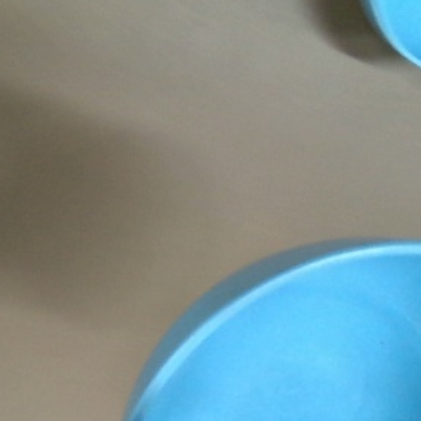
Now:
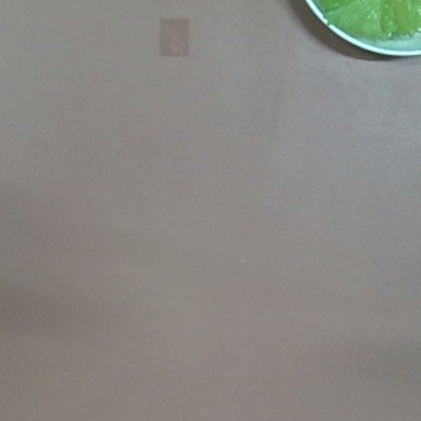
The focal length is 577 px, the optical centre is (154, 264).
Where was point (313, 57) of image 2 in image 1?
out of view
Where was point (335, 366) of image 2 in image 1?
out of view
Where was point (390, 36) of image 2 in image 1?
out of view
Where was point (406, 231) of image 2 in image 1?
[6, 43]
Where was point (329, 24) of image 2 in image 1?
out of view
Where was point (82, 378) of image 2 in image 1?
out of view
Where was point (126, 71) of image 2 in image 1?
out of view
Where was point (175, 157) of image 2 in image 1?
out of view
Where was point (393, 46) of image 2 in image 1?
out of view
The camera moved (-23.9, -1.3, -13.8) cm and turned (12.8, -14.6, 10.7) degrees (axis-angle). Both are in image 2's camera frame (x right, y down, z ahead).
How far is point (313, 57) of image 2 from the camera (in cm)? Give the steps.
Same point in image 1: out of view, so can't triangulate
Depth ≈ 48.2 cm
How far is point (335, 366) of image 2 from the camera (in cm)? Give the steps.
Same point in image 1: out of view, so can't triangulate
Depth ≈ 54.3 cm
